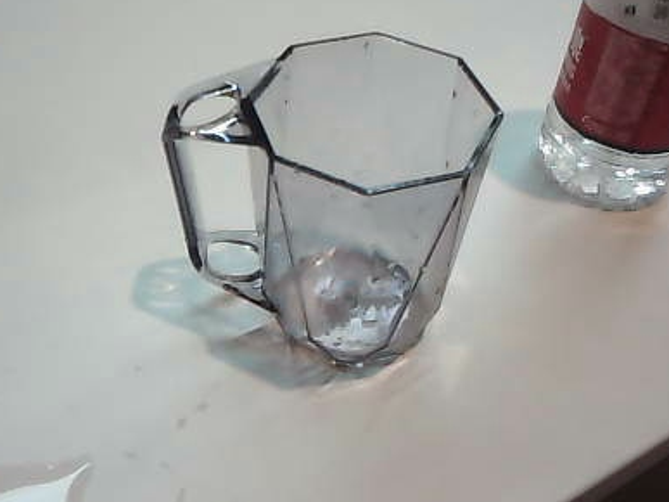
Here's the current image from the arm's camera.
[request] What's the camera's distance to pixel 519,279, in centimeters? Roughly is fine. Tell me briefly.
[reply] About 34cm from the camera.
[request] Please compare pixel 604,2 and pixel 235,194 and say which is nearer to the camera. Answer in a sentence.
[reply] It's pixel 604,2.
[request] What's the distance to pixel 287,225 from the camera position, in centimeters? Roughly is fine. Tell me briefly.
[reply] Close to 26cm.
